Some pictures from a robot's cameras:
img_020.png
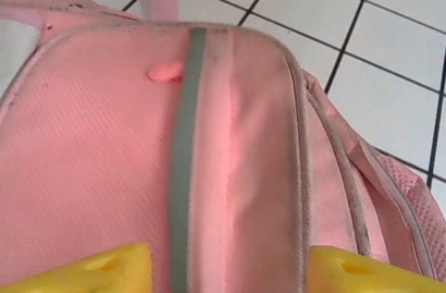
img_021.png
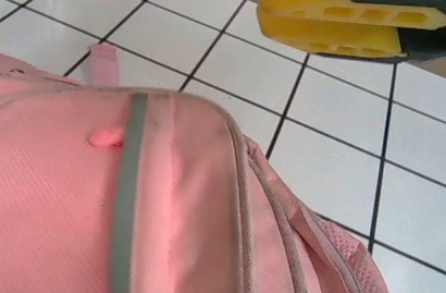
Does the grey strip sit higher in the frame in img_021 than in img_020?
no
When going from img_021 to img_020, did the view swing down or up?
down
